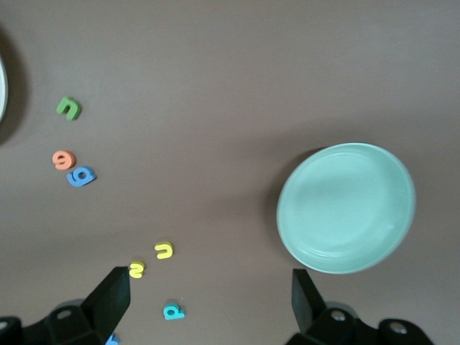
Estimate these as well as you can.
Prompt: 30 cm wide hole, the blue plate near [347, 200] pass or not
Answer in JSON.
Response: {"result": true}

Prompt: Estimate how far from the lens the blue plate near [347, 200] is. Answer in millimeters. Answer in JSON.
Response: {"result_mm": 413}

